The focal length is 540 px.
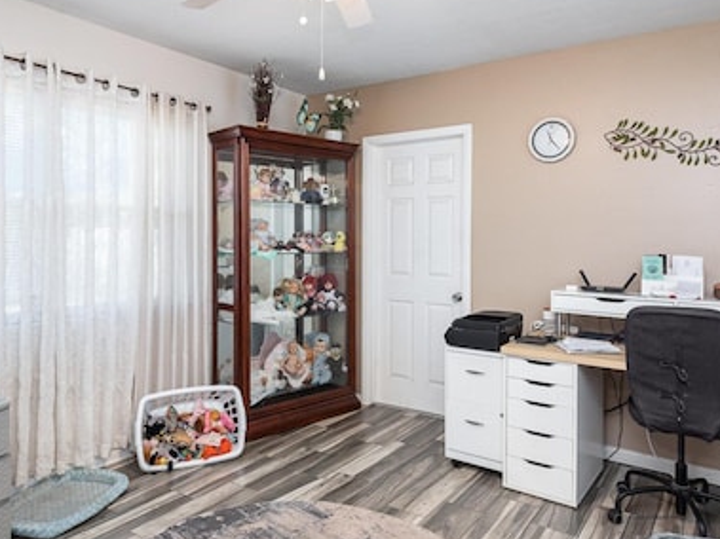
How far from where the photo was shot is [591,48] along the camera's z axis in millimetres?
3325

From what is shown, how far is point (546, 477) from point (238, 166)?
2.55 meters

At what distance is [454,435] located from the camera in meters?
3.33

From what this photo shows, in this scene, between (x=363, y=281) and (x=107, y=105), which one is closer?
(x=107, y=105)

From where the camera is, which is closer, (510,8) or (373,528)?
(373,528)

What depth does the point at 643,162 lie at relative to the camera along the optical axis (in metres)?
3.23

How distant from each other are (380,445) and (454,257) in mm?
1433

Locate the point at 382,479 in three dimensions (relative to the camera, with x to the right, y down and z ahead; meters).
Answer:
(0.12, 1.16, 3.12)

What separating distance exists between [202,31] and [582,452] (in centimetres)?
315

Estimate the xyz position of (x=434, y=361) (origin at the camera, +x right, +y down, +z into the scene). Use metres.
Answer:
(0.56, 0.69, 4.22)

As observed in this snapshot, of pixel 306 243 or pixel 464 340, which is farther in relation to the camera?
pixel 306 243

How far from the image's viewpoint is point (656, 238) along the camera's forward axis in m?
3.21

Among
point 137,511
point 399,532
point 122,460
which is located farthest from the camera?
point 122,460

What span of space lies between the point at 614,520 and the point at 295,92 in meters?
3.60

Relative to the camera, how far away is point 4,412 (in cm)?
234

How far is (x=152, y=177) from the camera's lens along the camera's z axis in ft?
10.5

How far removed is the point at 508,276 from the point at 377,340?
1252 mm

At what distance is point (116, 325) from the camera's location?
3114 millimetres

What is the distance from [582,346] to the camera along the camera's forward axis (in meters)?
2.96

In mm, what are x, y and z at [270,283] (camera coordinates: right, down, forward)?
(-657, 93, 3902)

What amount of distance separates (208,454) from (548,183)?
2.73 m

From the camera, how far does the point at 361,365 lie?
4.49 meters

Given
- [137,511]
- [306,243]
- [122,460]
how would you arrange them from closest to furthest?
[137,511] → [122,460] → [306,243]
